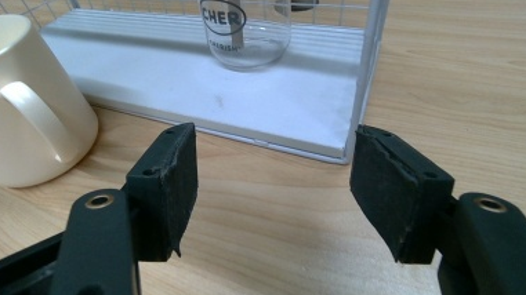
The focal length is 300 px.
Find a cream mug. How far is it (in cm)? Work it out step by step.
Position in the image: (39, 146)
Endpoints: (28, 19), (28, 185)
Size in pixels = 185 − 19 = 166 px
Real size ≈ 10.8 cm
Distance = focal length × real size ÷ size in pixels = 300 × 10.8 ÷ 166 = 19.5 cm
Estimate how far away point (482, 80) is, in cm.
23.3
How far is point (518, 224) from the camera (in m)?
0.060
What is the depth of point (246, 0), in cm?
20.3
